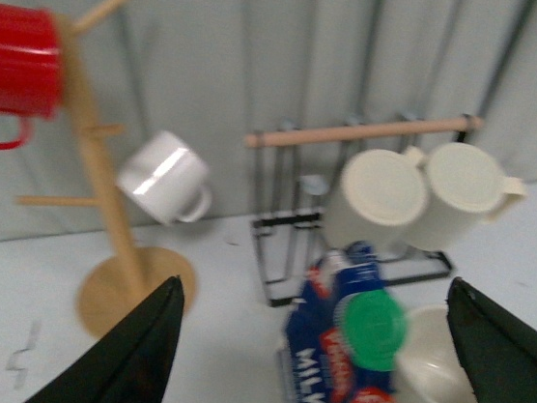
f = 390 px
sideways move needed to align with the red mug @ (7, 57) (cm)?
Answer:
left: 15.6 cm
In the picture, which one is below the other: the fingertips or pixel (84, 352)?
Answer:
pixel (84, 352)
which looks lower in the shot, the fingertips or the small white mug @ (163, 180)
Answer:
the fingertips
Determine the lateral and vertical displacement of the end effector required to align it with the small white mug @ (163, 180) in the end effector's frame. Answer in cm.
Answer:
left: 10.4 cm, then down: 8.6 cm
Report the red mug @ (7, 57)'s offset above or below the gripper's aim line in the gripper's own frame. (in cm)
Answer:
up: 3.1 cm
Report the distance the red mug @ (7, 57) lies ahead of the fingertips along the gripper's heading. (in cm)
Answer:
approximately 14.6 cm
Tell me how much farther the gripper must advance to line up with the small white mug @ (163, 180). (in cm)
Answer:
approximately 22.5 cm
